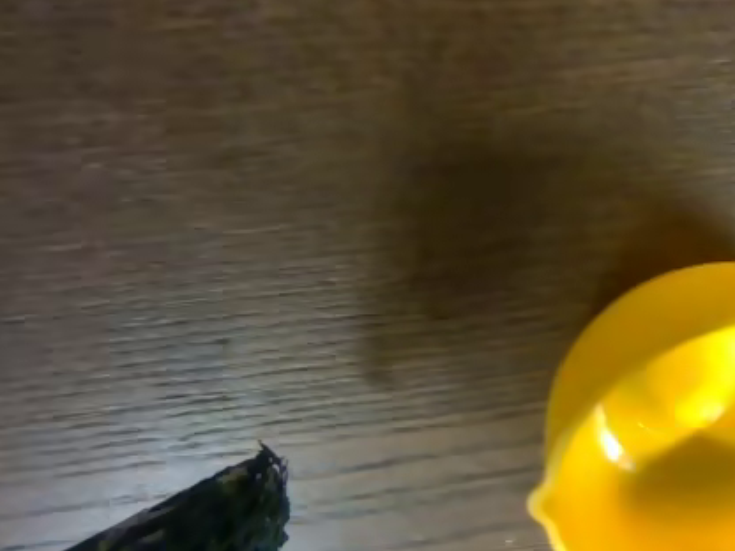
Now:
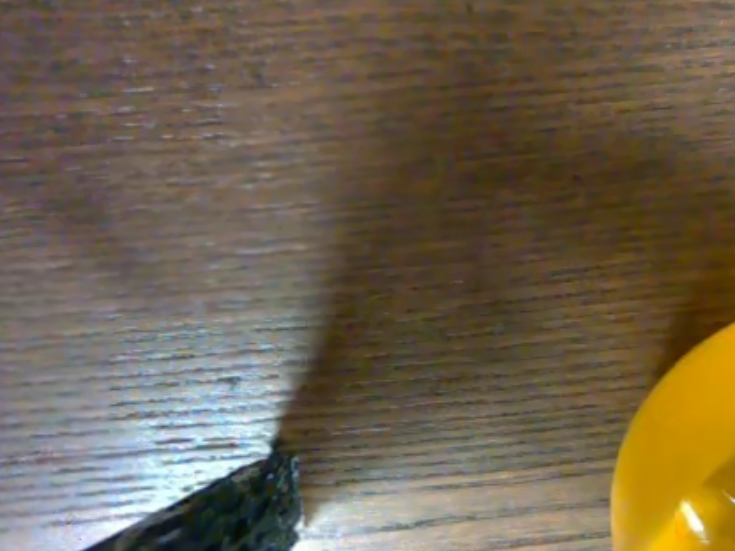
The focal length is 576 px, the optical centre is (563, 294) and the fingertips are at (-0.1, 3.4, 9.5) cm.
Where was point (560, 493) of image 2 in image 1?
[503, 432]
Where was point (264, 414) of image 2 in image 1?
[252, 370]
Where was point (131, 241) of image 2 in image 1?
[140, 224]
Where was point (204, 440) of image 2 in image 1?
[199, 395]
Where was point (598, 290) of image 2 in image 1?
[527, 258]
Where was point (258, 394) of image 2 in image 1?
[247, 353]
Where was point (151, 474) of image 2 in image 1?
[153, 426]
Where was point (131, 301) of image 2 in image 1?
[140, 275]
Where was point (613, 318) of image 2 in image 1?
[541, 281]
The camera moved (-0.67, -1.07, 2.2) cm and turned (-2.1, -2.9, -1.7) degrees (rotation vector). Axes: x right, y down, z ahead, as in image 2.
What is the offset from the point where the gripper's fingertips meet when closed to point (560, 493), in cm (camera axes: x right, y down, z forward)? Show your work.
In image 1: (503, 432)
Lens distortion: small
Without the rotation = (503, 432) rotated by (2.1, 2.9, 1.7) degrees = (529, 408)
Shift in y = 408 − 493 = -85 px
Pixels from centre = 408 − 294 = 114 px
Depth = (focal length × move down − pixels from centre × move ahead) / shift = (576 × (-1.07) − 114 × 2.2) / (-85) = (-616.32 − 250.8) / (-85) = -867.12 / (-85) = 10.2 cm
Right of the camera = (x − centre x) × depth / focal length = (560 − 563) × 10.2 / 576 = -0.1 cm
Down from the camera = (y − centre y) × depth / focal length = (493 − 294) × 10.2 / 576 = 3.5 cm
From the fingertips = (right, down, depth) − fingertips = (-0.1, 3.5, 10.2) − (-0.1, 3.4, 9.5) = (0.0, 0.1, 0.7) cm
Between the fingers? maybe
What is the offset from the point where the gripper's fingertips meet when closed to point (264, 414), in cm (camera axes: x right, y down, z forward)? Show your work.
In image 1: (252, 370)
Lens distortion: small
Without the rotation = (252, 370) rotated by (2.1, 2.9, 1.7) degrees = (288, 338)
Shift in y = 338 − 414 = -76 px
Pixels from centre = 338 − 294 = 44 px
Depth = (focal length × move down − pixels from centre × move ahead) / shift = (576 × (-1.07) − 44 × 2.2) / (-76) = (-616.32 − 96.8) / (-76) = -713.12 / (-76) = 9.4 cm
Right of the camera = (x − centre x) × depth / focal length = (264 − 563) × 9.4 / 576 = -4.9 cm
Down from the camera = (y − centre y) × depth / focal length = (414 − 294) × 9.4 / 576 = 2.0 cm
From the fingertips = (right, down, depth) − fingertips = (-4.9, 2.0, 9.4) − (-0.1, 3.4, 9.5) = (-4.8, -1.4, -0.1) cm
Between the fingers? maybe
